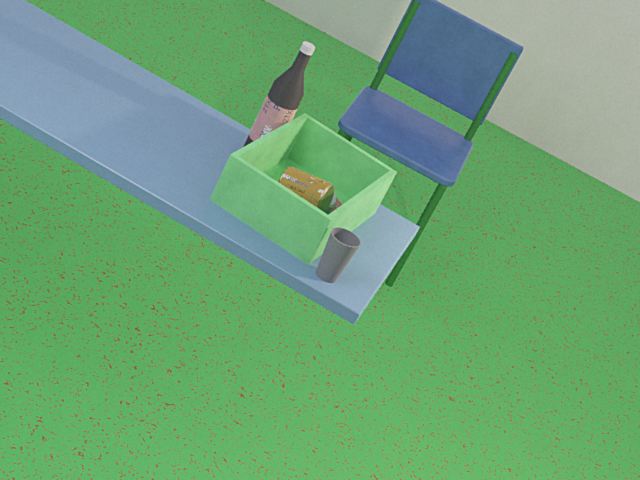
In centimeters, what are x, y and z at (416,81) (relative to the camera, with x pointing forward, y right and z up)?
(522.3, 34.0, 55.8)

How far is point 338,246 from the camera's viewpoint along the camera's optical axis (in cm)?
307.7

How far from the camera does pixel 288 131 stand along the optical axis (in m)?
3.393

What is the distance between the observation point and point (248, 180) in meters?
3.153

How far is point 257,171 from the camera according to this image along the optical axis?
314.1 centimetres

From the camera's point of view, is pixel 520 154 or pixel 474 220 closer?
pixel 474 220

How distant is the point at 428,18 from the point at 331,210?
191.8cm

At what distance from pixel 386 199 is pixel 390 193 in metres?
0.064

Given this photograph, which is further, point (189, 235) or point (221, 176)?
point (189, 235)

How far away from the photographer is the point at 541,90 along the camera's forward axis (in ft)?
21.783

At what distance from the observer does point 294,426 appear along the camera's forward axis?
13.910ft

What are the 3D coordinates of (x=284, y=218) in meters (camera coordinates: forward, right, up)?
(3.145, -0.075, 0.046)

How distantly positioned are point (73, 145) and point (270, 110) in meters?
0.482

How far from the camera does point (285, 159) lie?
11.512ft

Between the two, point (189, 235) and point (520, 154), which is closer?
point (189, 235)

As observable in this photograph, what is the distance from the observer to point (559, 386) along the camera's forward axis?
16.603 ft

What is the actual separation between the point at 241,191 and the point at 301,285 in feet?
0.811

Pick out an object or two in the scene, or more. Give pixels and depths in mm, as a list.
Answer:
- cup (337,254): 3087 mm
- bottle (282,97): 3363 mm
